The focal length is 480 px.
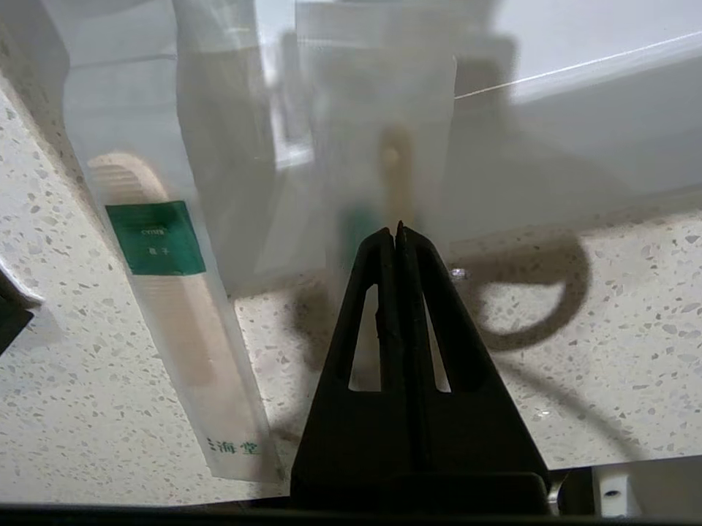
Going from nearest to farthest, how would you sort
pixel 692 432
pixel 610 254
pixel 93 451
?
pixel 610 254
pixel 692 432
pixel 93 451

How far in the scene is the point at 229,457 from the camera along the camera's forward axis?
22.8 centimetres

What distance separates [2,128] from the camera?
0.489 feet

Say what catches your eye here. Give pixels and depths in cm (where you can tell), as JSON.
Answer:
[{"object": "translucent whitish wrapper", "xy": [392, 174]}, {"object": "cream-white speckled stone counter", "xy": [654, 307], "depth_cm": 16.6}, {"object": "green label", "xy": [156, 239], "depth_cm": 16.4}]

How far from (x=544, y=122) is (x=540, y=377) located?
99mm

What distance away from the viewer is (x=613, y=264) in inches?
6.22

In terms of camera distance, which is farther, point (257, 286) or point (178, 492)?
point (178, 492)

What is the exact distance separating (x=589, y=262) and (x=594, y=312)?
2.2 centimetres

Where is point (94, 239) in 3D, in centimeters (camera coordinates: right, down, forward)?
(-9.1, -0.8, 17.0)

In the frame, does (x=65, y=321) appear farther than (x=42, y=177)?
Yes

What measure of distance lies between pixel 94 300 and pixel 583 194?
184 mm

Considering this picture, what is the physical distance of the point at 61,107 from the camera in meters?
0.153

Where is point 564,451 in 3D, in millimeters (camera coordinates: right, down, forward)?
(97, 86, 214)

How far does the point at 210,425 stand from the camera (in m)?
0.216

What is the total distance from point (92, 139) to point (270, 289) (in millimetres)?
76

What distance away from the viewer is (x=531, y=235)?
6.24 inches

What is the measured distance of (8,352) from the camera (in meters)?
0.205

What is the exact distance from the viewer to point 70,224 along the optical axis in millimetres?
167
